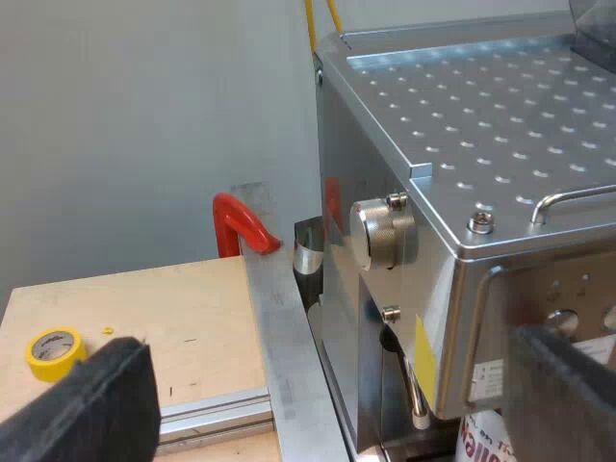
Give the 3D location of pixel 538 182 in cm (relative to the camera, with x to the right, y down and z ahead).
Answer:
(9.5, -2.7, 25.0)

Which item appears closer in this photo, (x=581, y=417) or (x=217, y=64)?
(x=581, y=417)

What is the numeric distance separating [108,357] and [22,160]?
0.835 meters

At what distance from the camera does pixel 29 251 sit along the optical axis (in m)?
0.914

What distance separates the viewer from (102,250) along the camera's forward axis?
94.4 centimetres

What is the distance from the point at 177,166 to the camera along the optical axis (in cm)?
89.8

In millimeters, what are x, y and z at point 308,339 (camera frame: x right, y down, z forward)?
(-7, 90, 559)

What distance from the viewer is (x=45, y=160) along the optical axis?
84.5 centimetres

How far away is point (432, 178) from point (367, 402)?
227 mm

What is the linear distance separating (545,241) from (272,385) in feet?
1.132

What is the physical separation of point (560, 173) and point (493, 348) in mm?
82

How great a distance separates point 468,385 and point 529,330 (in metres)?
0.159

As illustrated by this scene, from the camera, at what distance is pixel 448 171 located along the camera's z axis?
0.854ft

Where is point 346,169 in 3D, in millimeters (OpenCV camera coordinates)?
(19, -47, 364)

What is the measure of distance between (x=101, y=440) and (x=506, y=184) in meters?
0.201

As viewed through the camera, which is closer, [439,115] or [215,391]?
[439,115]

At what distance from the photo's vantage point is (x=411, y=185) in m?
0.256

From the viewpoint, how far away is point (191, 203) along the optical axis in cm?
93.8

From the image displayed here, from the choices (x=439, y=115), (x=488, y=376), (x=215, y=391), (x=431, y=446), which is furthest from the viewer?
(x=215, y=391)

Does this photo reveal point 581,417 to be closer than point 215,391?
Yes

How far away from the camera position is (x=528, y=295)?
233 millimetres

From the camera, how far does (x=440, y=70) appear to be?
14.20 inches

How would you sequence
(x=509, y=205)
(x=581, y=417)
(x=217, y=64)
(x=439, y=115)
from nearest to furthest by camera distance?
(x=581, y=417) < (x=509, y=205) < (x=439, y=115) < (x=217, y=64)
